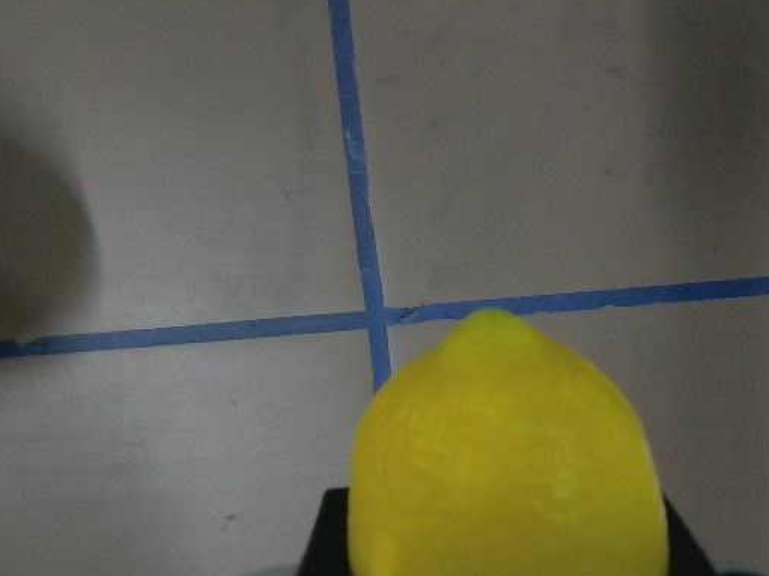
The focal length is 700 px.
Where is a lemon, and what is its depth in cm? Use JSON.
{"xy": [507, 503], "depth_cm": 10.5}
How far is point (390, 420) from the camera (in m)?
0.118
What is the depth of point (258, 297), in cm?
36.2
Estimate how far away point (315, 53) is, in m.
0.334
